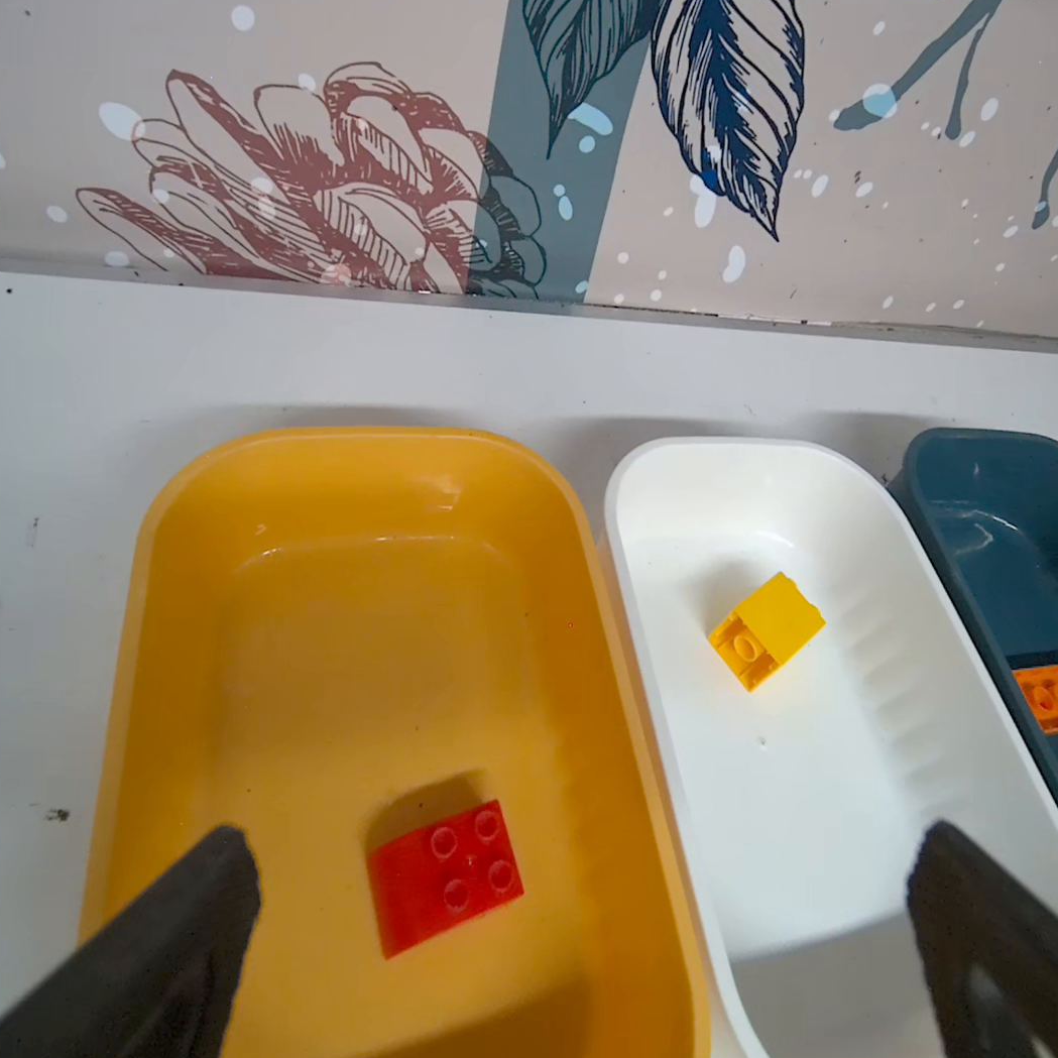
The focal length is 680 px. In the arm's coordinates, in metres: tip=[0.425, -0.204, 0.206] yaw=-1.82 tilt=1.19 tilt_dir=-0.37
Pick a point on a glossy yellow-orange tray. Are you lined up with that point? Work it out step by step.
Glossy yellow-orange tray: at (200, 609)
Going straight down, the gripper lands at: (421, 985)
Gap right in the image ≈ -0.104 m
Gap up in the image ≈ 0.110 m
Image right, in the arm's axes = (cos(yaw), sin(yaw)) = (cos(-1.82), sin(-1.82)) = (-0.247, -0.969)
Image up, in the arm's axes = (-sin(yaw), cos(yaw)) = (0.969, -0.247)
Move = gap right · image right + gap up · image up = -0.104 · (-0.247, -0.969) + 0.110 · (0.969, -0.247) = (0.132, 0.074) m
New position = tip + move = (0.425, -0.204) + (0.132, 0.074) = (0.557, -0.130) m
Distance to move = √(0.132² + 0.074²) = 0.151 m
Lined up (within 0.02 m)? 0.151 ≥ 0.02, so no
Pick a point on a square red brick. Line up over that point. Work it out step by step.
Square red brick: at (447, 876)
Going straight down, the gripper lands at: (421, 985)
Gap right in the image ≈ 0.002 m
Gap up in the image ≈ 0.027 m
Image right, in the arm's axes = (cos(yaw), sin(yaw)) = (cos(-1.82), sin(-1.82)) = (-0.247, -0.969)
Image up, in the arm's axes = (-sin(yaw), cos(yaw)) = (0.969, -0.247)
Move = gap right · image right + gap up · image up = 0.002 · (-0.247, -0.969) + 0.027 · (0.969, -0.247) = (0.026, -0.009) m
New position = tip + move = (0.425, -0.204) + (0.026, -0.009) = (0.451, -0.213) m
Distance to move = √(0.026² + (-0.009)²) = 0.028 m
Lined up before the move (within 0.02 m)? 0.028 ≥ 0.02, so no
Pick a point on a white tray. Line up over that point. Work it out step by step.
White tray: at (820, 819)
Going straight down, the gripper lands at: (421, 985)
Gap right in the image ≈ 0.168 m
Gap up in the image ≈ 0.060 m
Image right, in the arm's axes = (cos(yaw), sin(yaw)) = (cos(-1.82), sin(-1.82)) = (-0.247, -0.969)
Image up, in the arm's axes = (-sin(yaw), cos(yaw)) = (0.969, -0.247)
Move = gap right · image right + gap up · image up = 0.168 · (-0.247, -0.969) + 0.060 · (0.969, -0.247) = (0.017, -0.178) m
New position = tip + move = (0.425, -0.204) + (0.017, -0.178) = (0.442, -0.382) m
Distance to move = √(0.017² + (-0.178)²) = 0.179 m
Lined up before the move (within 0.02 m)? 0.179 ≥ 0.02, so no
